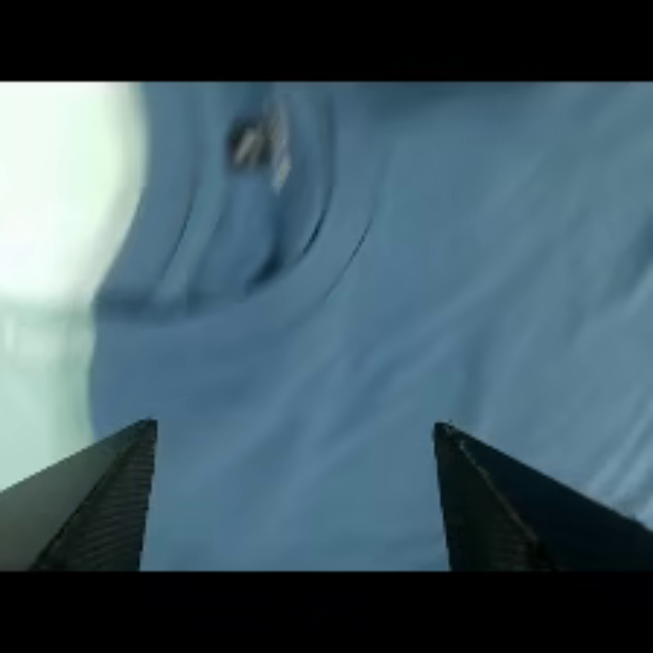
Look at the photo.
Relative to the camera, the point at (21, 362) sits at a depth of 10.0 inches.
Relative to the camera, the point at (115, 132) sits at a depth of 9.4 inches.
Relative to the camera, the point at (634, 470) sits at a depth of 17.3 inches.
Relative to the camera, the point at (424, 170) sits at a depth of 11.8 inches.
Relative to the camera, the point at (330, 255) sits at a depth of 11.6 inches.
